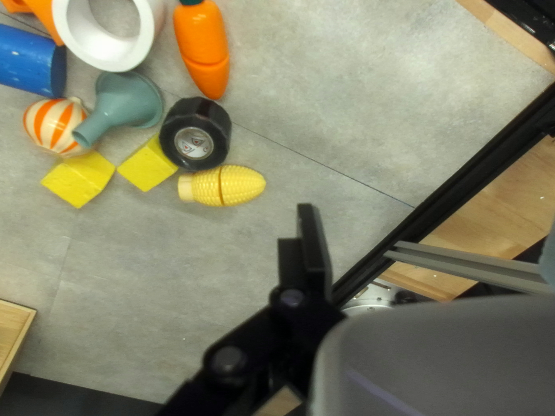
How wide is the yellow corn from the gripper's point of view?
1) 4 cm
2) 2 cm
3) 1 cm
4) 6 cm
1)

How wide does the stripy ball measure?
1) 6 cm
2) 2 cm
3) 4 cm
3)

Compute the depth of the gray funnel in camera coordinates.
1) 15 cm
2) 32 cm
2)

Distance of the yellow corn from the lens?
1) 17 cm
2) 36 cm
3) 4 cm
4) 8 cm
2)

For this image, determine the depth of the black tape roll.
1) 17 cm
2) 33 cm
2)

